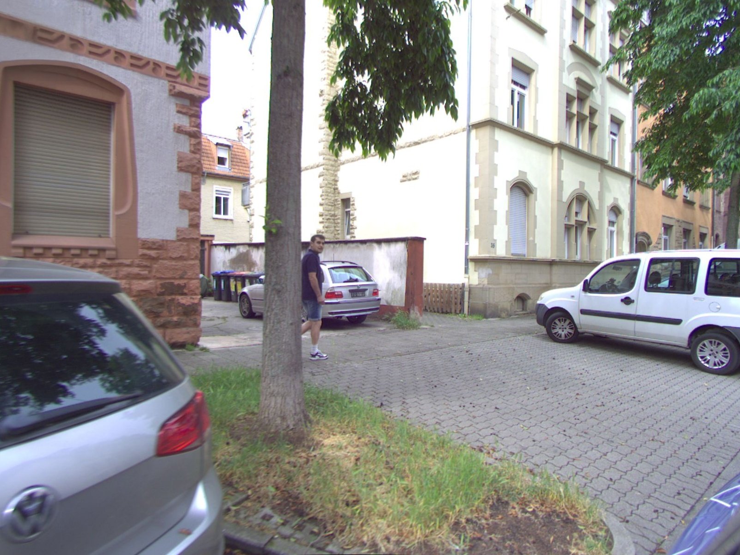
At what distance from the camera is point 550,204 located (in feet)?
49.7

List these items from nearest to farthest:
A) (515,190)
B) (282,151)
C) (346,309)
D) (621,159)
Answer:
(282,151) → (346,309) → (515,190) → (621,159)

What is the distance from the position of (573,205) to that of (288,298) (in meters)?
14.9

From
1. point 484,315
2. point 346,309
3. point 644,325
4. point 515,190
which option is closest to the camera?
point 644,325

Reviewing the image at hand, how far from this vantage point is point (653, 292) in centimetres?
768

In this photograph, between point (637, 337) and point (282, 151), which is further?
point (637, 337)

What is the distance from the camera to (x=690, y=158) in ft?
51.0

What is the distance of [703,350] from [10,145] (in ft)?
33.2

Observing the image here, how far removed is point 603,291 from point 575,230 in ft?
27.4

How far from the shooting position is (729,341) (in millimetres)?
6834

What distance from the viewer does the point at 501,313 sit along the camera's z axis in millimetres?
13174

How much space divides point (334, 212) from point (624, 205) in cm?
1197

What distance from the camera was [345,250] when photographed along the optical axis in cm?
1267

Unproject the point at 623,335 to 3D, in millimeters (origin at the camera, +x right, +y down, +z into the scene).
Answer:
(4432, 976, 8192)

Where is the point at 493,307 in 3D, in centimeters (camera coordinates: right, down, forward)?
(342, 80, 1292)

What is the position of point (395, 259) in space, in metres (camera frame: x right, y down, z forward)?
(0.61, -0.42, 11.25)

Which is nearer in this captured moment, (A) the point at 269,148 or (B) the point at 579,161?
(A) the point at 269,148

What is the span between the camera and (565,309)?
9206mm

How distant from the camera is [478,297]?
42.7 ft

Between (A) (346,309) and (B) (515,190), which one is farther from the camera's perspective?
(B) (515,190)

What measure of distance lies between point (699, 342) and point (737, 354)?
478 millimetres

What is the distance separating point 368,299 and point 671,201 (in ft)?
67.7

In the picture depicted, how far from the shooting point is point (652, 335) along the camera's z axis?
304 inches
